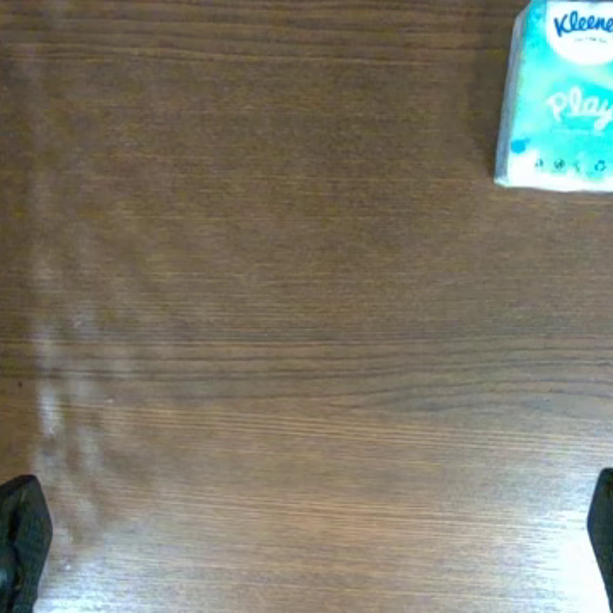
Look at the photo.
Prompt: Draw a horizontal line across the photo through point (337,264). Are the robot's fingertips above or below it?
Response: In the photo, the robot's fingertips are below point (337,264).

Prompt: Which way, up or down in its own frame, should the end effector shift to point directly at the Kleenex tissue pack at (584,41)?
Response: For pointing at the Kleenex tissue pack at (584,41), the required vertical shift in the gripper frame is up.

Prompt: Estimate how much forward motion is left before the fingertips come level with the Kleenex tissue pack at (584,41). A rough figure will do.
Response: Ignoring sideways offset, the Kleenex tissue pack at (584,41) is ahead of the fingertips along the tool axis by 0.18m.

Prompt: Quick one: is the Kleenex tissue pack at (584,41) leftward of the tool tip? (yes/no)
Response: no

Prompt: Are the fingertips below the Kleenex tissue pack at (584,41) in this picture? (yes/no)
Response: Yes.

